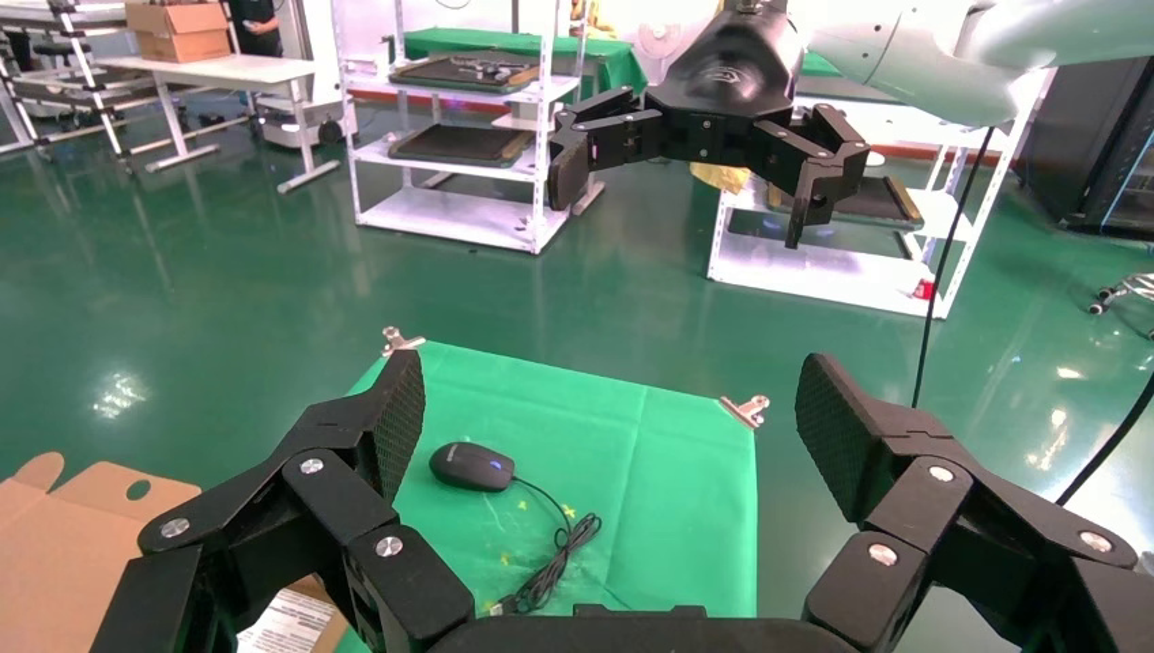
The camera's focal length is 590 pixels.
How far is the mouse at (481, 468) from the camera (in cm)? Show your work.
Actual span ≈ 9.7 cm
Edges: (431, 458), (511, 474)
Span in pixels = √((511 − 431)² + (474 − 458)²) = 82 px
Distance = focal length × actual span ÷ span in pixels = 590 × 9.7 ÷ 82 = 69.8 cm
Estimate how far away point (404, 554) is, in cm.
8.4
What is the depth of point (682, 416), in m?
0.830
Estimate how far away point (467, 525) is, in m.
0.662
